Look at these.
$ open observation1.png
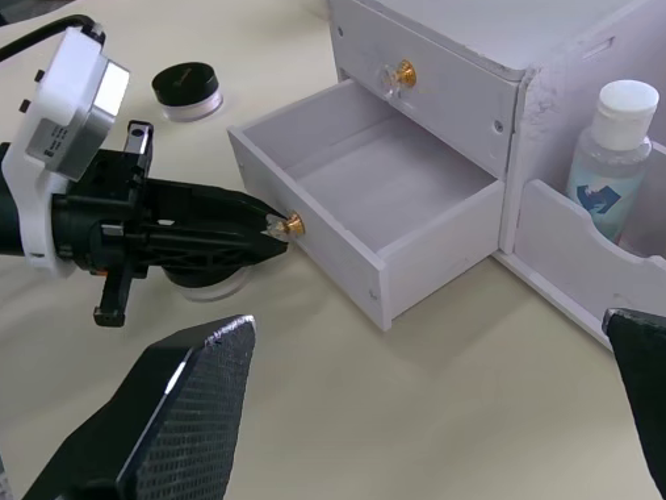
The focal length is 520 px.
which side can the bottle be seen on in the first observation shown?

right

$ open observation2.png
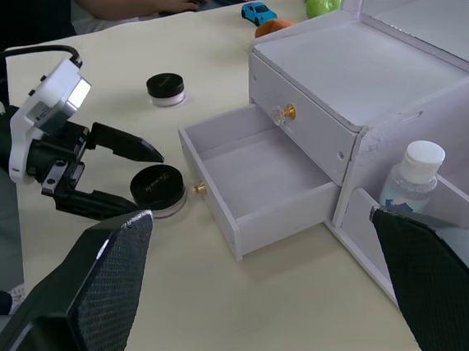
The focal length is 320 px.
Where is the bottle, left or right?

right

